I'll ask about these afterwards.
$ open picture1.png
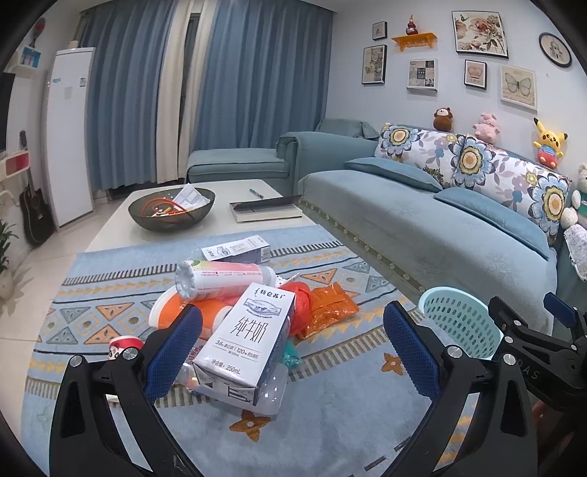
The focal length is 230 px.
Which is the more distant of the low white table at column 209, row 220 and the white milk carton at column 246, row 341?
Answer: the low white table
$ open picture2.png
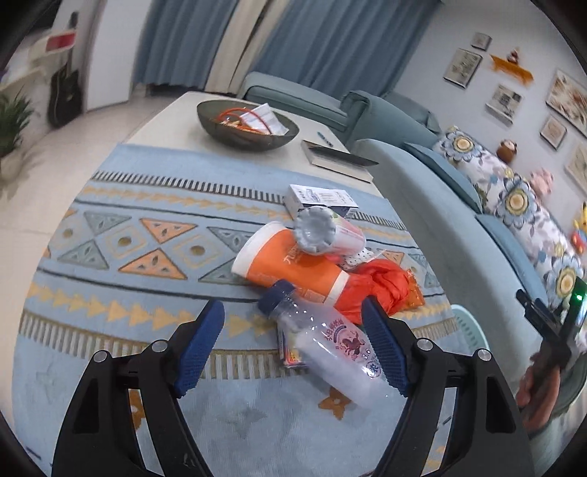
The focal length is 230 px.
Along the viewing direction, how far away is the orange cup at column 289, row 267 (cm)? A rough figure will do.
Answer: Somewhere near 24cm.
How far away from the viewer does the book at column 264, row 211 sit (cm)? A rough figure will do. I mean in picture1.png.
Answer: Roughly 70cm.
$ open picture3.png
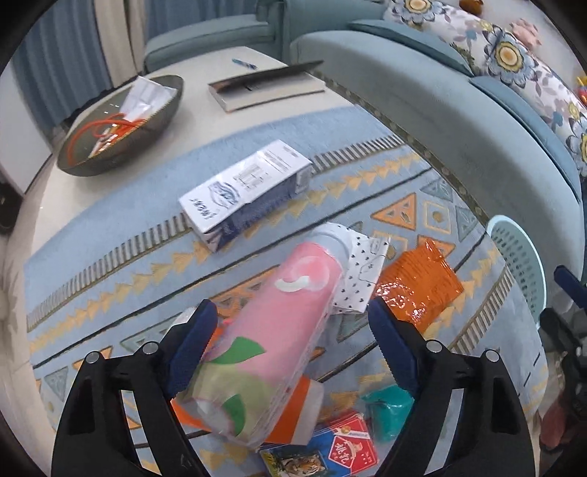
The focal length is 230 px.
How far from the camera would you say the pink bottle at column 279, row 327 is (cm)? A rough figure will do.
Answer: 11cm.
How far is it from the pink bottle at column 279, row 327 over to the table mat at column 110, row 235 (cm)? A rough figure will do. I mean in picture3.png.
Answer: Estimated: 26cm.
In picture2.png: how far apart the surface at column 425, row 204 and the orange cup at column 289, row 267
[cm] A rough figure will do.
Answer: My estimate is 85cm.
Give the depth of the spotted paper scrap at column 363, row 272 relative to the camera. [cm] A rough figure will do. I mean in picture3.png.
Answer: That's 20cm.
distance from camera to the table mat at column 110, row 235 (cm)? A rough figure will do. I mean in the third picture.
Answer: Depth: 22cm.
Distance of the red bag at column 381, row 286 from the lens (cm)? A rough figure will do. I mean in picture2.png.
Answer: 27cm from the camera.
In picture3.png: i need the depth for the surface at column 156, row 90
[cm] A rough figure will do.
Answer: The surface at column 156, row 90 sits about 32cm away.
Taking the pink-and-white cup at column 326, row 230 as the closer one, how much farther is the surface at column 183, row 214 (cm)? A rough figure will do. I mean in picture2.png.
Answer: 8cm more distance.
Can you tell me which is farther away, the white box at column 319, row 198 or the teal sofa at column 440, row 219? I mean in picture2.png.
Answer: The teal sofa is more distant.
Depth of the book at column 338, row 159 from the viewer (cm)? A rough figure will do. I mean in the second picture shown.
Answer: That's 64cm.
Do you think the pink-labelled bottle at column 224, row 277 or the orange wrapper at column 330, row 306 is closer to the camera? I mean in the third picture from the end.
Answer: The nearer one is the pink-labelled bottle.
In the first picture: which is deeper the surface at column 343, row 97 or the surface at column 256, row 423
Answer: The surface at column 343, row 97, by depth.
